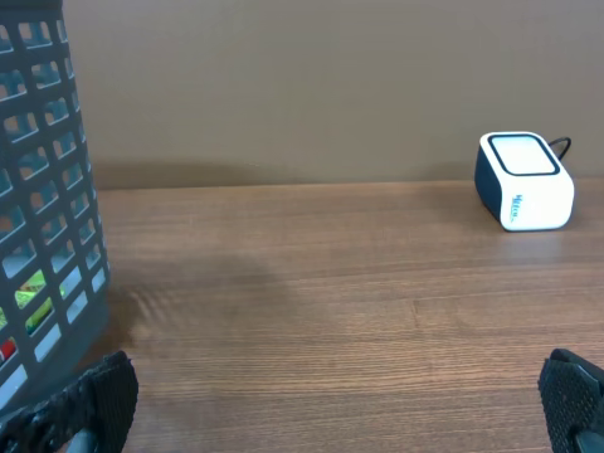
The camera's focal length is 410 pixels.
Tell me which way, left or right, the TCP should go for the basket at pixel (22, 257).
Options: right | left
left
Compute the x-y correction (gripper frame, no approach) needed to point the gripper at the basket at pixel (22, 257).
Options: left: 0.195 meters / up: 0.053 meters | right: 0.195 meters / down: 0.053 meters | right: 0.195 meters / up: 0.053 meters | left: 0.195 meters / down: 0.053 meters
left: 0.195 meters / down: 0.053 meters
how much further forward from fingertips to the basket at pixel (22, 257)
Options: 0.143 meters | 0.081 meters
0.143 meters
